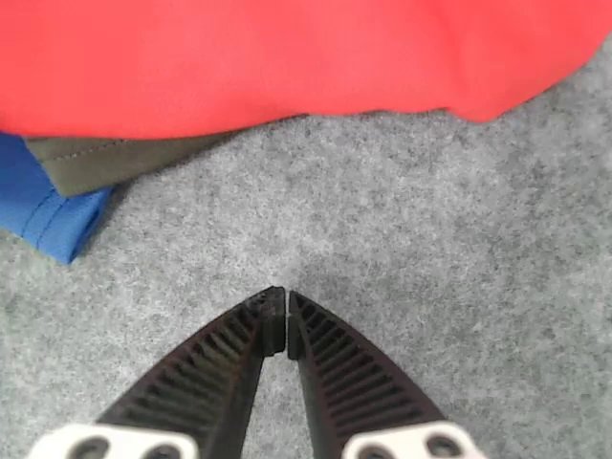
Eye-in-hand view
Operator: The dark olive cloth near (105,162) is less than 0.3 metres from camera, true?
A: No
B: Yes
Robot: B
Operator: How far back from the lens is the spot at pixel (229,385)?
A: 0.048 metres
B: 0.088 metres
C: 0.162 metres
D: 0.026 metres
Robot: B
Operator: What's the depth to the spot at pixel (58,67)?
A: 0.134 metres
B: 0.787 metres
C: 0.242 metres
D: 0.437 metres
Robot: A
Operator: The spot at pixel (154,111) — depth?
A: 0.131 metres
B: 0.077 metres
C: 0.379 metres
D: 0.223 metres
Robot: A
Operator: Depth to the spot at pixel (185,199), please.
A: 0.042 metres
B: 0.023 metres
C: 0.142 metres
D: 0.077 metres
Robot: C
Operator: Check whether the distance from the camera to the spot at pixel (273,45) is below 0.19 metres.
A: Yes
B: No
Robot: A
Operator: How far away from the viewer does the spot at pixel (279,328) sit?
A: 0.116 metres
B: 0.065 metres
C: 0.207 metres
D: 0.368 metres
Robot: A
